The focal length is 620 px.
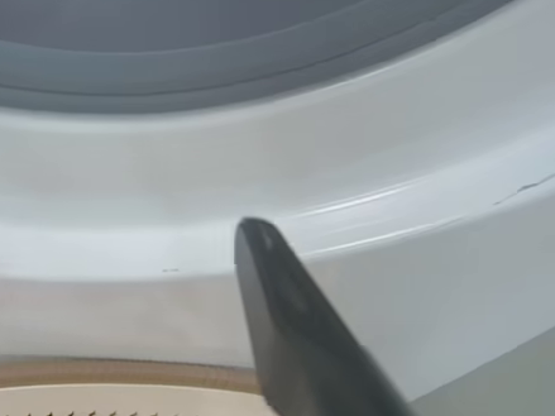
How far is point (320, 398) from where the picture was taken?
7.8 cm

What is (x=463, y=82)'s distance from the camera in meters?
0.243

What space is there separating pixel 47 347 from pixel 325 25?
0.738 feet

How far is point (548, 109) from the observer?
247mm

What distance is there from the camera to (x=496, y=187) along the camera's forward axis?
274mm

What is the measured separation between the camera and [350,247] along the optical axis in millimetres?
287

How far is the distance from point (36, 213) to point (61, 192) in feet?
0.053

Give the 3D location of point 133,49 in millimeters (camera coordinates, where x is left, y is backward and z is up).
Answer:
(46, -197, 52)

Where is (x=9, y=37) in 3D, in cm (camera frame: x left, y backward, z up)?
(8.5, -18.5, 5.5)

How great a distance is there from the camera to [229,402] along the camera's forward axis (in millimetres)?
354

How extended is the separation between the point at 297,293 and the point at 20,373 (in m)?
0.269

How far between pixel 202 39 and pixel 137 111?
0.039 metres

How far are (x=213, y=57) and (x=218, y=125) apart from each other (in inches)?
1.40

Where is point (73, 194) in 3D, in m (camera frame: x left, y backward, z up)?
(0.084, -0.250, 0.005)

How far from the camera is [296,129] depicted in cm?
24.8

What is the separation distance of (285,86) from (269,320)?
152 millimetres

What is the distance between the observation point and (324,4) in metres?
0.197

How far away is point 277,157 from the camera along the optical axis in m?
0.258
